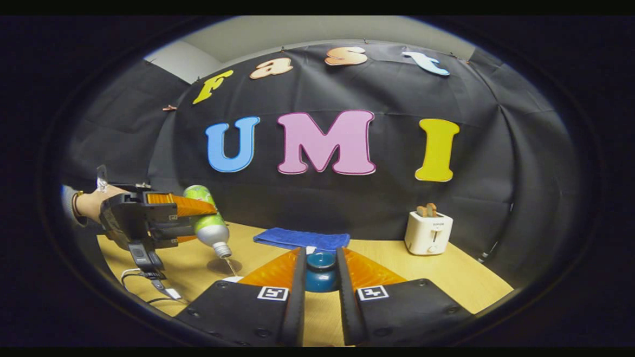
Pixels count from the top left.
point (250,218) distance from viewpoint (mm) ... 704
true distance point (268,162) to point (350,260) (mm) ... 586
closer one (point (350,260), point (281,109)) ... point (350,260)
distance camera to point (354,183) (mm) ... 562
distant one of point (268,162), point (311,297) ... point (268,162)
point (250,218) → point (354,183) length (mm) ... 503
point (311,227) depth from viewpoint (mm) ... 638
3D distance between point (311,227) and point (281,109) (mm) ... 557
